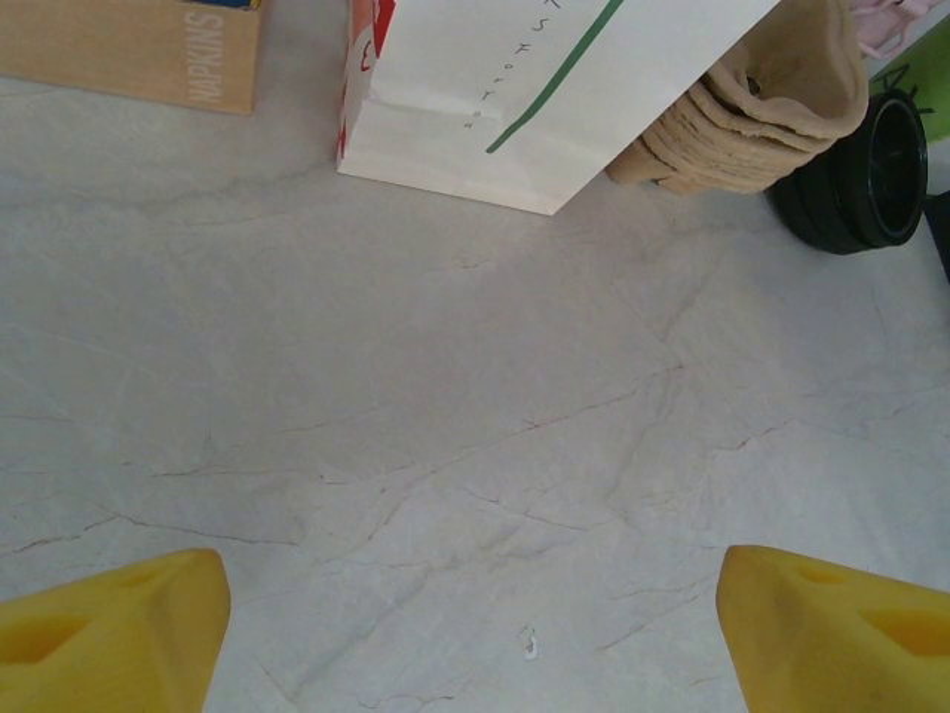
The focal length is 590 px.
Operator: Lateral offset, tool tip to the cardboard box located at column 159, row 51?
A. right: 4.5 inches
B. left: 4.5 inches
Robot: B
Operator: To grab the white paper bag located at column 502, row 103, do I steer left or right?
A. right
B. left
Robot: A
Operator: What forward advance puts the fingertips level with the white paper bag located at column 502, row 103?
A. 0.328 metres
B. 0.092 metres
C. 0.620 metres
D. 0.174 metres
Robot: D
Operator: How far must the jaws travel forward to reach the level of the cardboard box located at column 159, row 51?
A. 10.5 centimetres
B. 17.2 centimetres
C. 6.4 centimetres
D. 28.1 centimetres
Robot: B
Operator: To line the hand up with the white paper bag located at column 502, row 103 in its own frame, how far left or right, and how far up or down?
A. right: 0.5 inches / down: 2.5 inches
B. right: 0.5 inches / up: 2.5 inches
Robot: B
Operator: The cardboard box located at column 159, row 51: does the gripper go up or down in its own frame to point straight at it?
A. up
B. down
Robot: A
